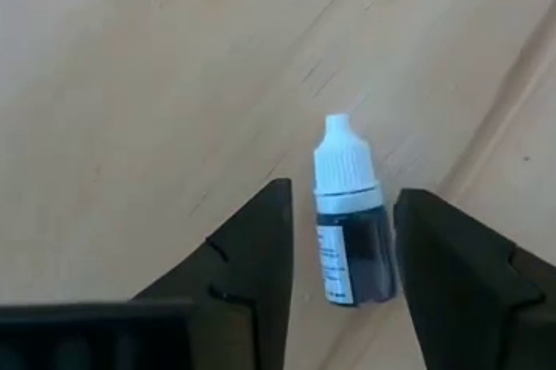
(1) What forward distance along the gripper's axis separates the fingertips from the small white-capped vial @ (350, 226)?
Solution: ~1.2cm
